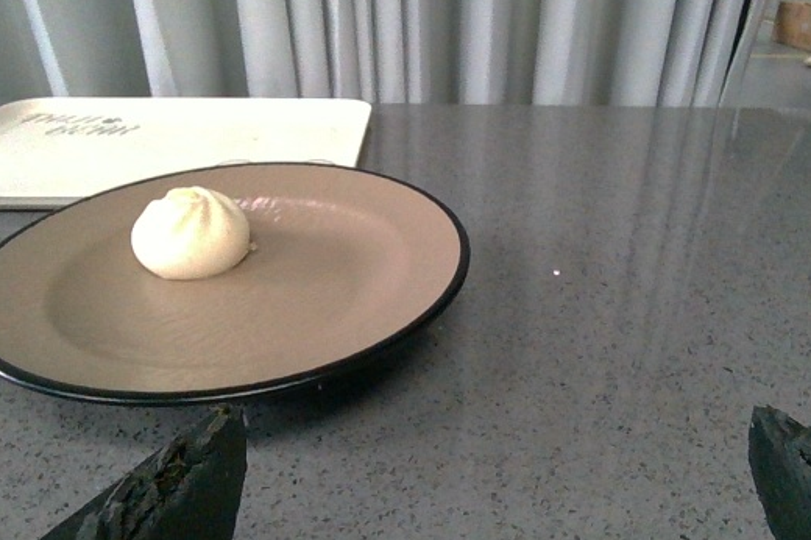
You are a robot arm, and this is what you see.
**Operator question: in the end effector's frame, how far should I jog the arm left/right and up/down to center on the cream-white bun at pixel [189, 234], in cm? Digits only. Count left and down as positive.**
(12.9, 6.1)

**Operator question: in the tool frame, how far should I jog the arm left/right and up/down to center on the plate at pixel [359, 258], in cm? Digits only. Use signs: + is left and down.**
(4.9, 8.5)

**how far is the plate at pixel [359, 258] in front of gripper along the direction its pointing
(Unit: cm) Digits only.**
22.0

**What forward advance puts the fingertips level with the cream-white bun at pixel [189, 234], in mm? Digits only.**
199

